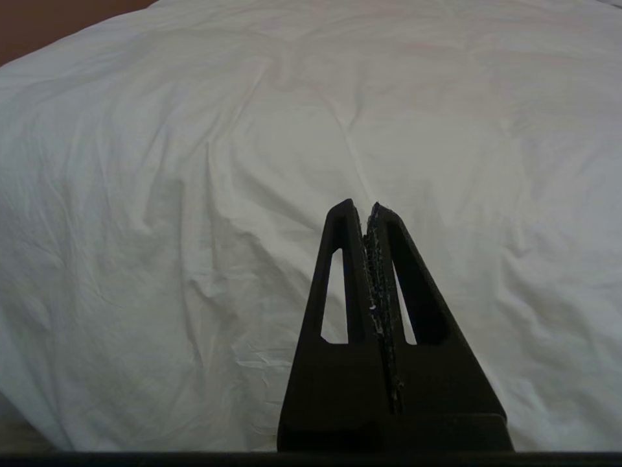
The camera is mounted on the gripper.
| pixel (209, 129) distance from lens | 43.2 centimeters |
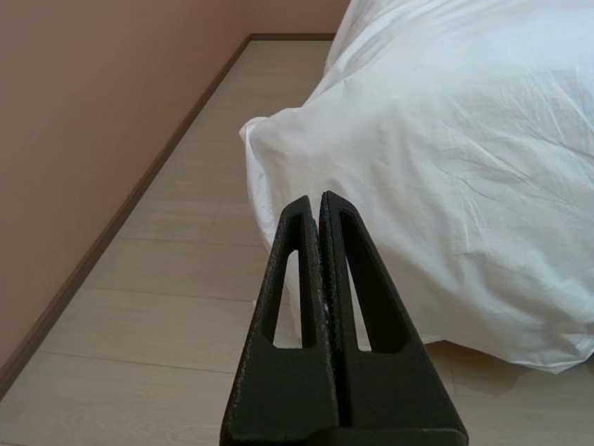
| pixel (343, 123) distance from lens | 65.4 centimeters |
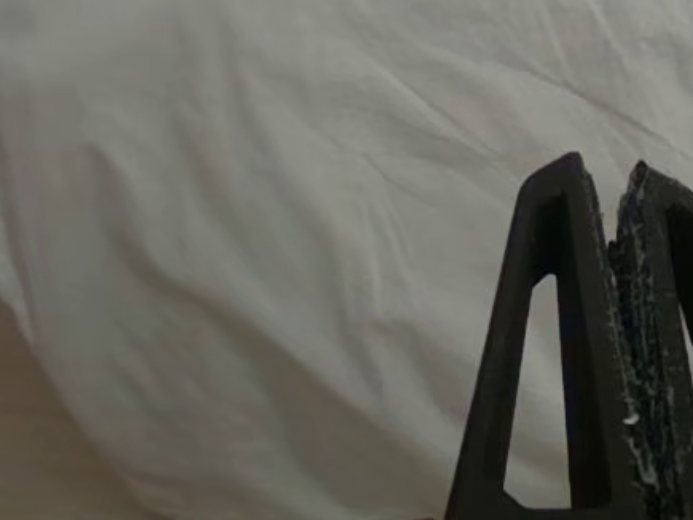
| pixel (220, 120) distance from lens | 65.2 centimeters |
